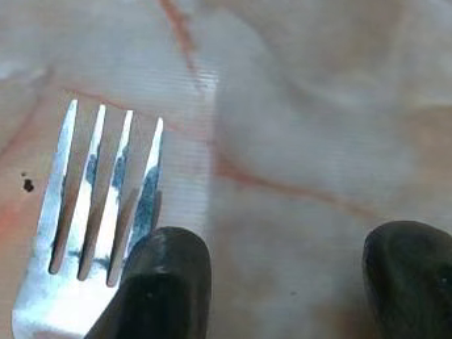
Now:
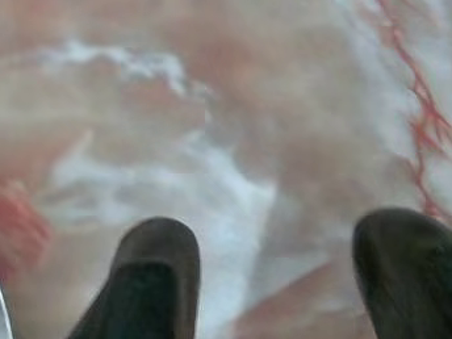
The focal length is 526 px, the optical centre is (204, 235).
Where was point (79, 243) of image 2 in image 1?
out of view
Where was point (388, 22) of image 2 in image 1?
out of view
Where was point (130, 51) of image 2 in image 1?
out of view
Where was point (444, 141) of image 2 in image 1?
out of view
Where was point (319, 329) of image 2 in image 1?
out of view
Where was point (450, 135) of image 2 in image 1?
out of view
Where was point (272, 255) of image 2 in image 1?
out of view
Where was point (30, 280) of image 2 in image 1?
out of view
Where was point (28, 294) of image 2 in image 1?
out of view
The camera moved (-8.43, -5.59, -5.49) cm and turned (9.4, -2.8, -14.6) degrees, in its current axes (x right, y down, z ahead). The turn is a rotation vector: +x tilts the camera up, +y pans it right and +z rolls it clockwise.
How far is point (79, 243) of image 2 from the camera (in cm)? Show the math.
In image 1: out of view, so can't triangulate
Depth: about 19.0 cm
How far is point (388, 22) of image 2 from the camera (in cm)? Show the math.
In image 1: out of view, so can't triangulate
Depth: about 29.2 cm
